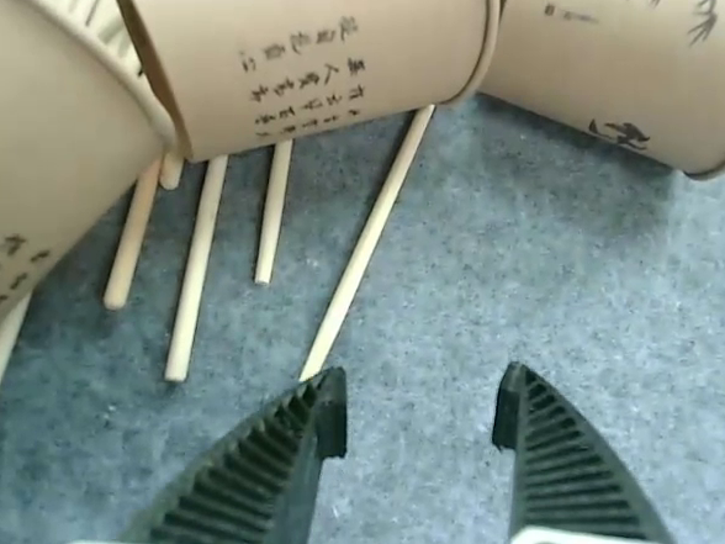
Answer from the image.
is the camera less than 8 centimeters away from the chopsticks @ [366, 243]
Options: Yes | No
No

